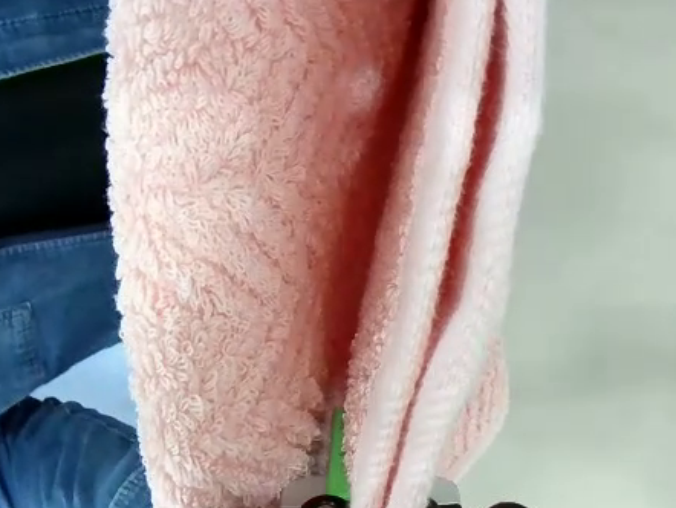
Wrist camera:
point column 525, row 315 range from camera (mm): 522
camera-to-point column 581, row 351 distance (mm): 503
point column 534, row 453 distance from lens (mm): 545
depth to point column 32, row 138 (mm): 357
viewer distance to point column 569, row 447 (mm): 526
